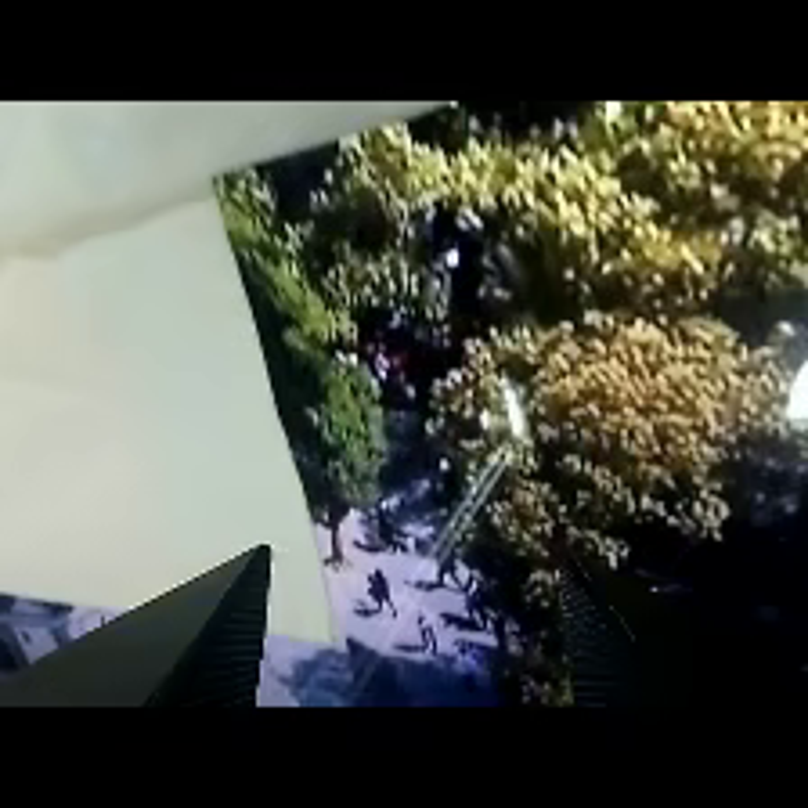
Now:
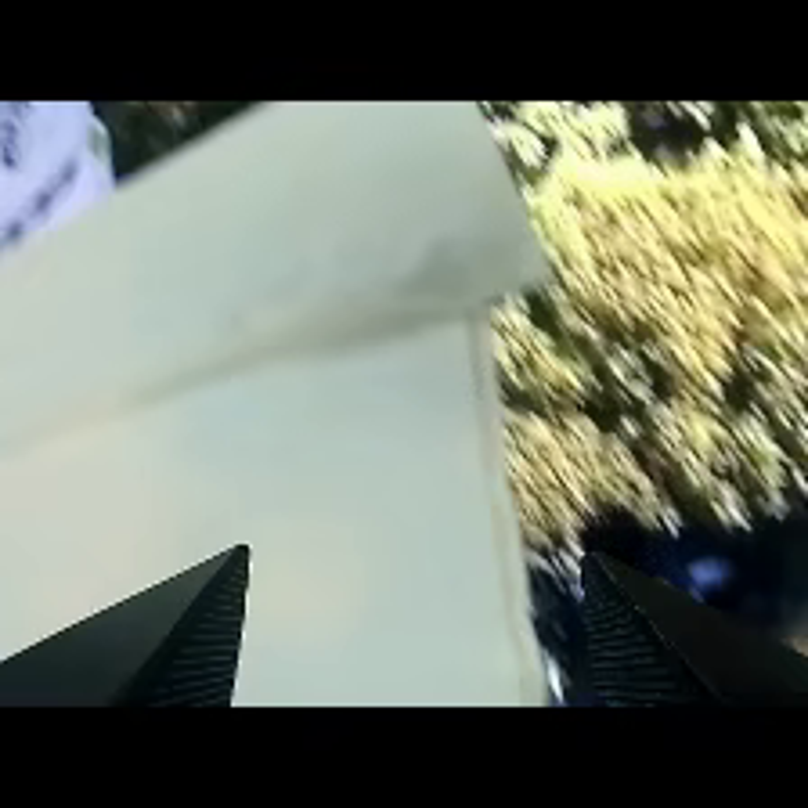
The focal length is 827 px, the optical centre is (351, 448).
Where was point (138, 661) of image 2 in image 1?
on the gripper
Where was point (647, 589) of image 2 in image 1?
on the gripper
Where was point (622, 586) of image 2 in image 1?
on the gripper
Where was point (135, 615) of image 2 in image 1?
on the gripper
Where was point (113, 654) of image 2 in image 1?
on the gripper
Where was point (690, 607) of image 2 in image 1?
on the gripper
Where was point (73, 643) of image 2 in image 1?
on the gripper
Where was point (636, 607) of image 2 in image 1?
on the gripper
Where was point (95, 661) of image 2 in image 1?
on the gripper
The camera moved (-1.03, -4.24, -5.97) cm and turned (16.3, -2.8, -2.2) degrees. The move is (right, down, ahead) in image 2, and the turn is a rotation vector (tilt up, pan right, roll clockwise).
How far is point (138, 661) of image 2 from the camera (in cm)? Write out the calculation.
Match in image 1: it moves with the camera, so can't triangulate
Depth by eye ≈ 11.6 cm
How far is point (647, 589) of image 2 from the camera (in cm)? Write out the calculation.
Match in image 1: it moves with the camera, so can't triangulate
Depth by eye ≈ 14.0 cm
